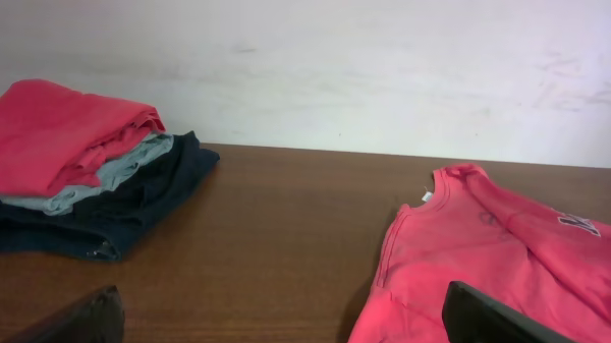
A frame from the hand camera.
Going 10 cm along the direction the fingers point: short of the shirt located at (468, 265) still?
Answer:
yep
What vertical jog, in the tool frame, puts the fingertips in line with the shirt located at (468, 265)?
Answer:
down by 17.1 cm
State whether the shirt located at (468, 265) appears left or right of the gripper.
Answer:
right
